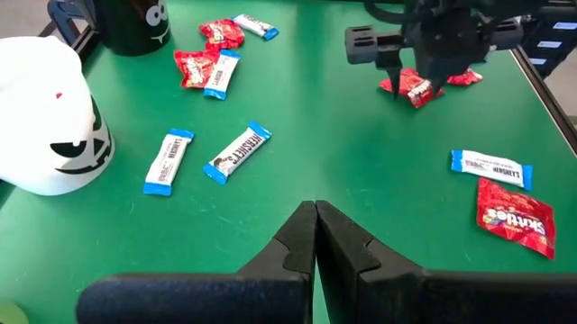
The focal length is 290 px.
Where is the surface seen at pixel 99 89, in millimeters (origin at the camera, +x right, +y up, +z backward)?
(-283, 111, -428)

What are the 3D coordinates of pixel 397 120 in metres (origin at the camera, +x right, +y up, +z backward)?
(0.150, 0.062, -0.409)

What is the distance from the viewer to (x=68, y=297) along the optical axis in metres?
0.272

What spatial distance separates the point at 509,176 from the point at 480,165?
0.113 feet

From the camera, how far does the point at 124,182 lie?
0.342 meters

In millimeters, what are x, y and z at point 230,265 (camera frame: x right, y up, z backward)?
(-60, -101, -293)

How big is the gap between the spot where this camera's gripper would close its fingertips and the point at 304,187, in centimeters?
23.5

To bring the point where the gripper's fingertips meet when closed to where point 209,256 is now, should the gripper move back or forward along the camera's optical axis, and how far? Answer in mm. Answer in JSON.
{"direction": "forward", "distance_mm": 187}

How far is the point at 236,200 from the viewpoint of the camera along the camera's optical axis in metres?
0.333

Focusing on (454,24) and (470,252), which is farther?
(470,252)

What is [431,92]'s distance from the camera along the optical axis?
43.1cm

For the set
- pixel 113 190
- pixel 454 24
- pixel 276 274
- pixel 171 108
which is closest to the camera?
pixel 276 274

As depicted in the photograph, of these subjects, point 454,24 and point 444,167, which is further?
point 444,167

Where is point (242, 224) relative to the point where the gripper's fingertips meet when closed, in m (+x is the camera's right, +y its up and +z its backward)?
(-0.062, -0.046, -0.208)

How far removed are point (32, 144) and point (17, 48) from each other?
0.133 m

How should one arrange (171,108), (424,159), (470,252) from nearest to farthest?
(470,252), (424,159), (171,108)

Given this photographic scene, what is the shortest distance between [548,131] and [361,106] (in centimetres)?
26.2

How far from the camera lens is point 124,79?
17.37 inches

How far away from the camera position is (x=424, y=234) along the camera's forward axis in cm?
31.6

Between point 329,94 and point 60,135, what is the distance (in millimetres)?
329

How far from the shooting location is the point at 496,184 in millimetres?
347

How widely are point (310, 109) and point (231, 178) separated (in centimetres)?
15.3

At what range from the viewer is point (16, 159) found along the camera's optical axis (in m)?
0.264

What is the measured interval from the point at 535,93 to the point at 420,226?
323 millimetres

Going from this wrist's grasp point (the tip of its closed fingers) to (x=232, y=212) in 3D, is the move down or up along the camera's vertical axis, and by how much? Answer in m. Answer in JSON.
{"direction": "down", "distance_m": 0.035}

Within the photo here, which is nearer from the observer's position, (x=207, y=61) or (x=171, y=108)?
(x=171, y=108)

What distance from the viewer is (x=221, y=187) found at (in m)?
0.342
